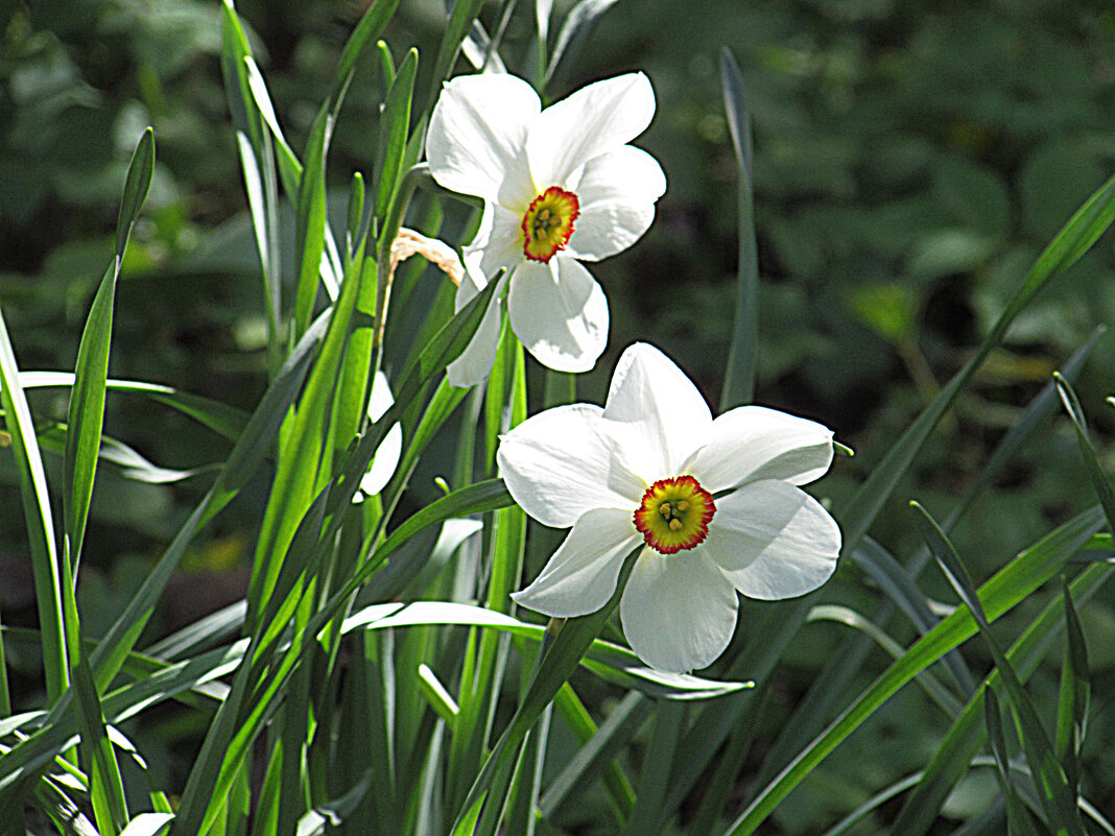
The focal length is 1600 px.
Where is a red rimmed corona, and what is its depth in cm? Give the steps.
Pixel: (674, 514)
Endpoints: (646, 541), (703, 487)
Size in the image = √((703 − 646)² + (541 − 487)²) = 79 px
True size ≈ 1.4 cm
Depth = focal length × true size / size in the image = 1600 × 1.4 / 79 = 28.4 cm
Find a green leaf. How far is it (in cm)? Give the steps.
Pixel: (96, 365)
Endpoints: (72, 570), (149, 128)
Size in the image = √((149 − 72)² + (570 − 128)²) = 449 px
True size ≈ 9.0 cm
Depth = focal length × true size / size in the image = 1600 × 9.0 / 449 = 32.1 cm
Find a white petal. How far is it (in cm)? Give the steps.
Pixel: (761, 449)
Endpoints: (692, 455), (832, 443)
Size in the image = √((832 − 692)² + (455 − 443)²) = 141 px
True size ≈ 2.5 cm
Depth = focal length × true size / size in the image = 1600 × 2.5 / 141 = 28.4 cm
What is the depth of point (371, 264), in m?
0.329
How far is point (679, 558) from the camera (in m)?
0.291
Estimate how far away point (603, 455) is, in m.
0.285
